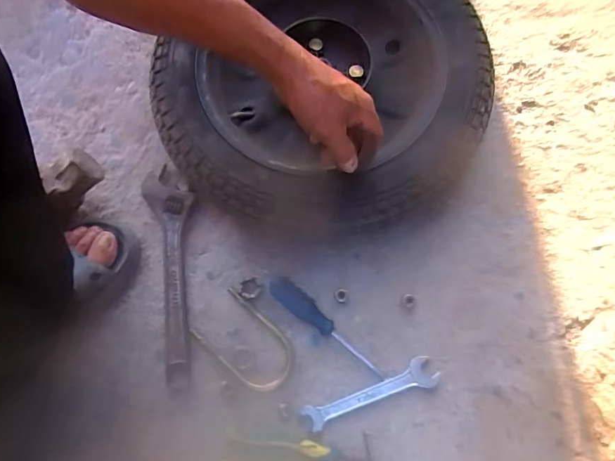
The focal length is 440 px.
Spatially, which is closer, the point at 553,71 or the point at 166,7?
the point at 166,7

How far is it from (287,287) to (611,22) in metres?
0.636

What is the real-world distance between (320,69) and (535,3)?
18.63 inches

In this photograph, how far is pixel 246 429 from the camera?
1.737ft

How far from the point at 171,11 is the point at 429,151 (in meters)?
0.324

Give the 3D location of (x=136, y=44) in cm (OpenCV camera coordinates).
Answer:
(-26.1, -28.3, 67.1)

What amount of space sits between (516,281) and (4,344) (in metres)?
0.659

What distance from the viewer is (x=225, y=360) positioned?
0.556 meters

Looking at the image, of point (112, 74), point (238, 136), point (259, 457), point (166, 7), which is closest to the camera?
point (166, 7)

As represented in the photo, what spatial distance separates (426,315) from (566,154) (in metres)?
0.309

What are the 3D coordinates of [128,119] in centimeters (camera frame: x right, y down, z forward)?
(-26.4, -16.5, 65.2)

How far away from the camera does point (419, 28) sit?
61.9cm

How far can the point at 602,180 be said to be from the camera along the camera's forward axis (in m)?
0.622

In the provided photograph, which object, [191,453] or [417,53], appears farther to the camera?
[417,53]

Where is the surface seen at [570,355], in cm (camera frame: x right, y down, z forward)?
(32.9, 15.7, 56.2)

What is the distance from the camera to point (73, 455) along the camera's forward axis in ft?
1.754

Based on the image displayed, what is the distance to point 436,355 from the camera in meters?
0.555

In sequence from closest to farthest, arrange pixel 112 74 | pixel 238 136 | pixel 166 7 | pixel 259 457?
pixel 166 7, pixel 259 457, pixel 238 136, pixel 112 74

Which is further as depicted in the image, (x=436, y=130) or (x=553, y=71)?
(x=553, y=71)

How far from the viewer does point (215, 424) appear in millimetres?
532

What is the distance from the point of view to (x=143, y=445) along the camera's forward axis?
21.00 inches

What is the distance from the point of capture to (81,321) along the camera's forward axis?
1.824 ft

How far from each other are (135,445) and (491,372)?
0.445 m
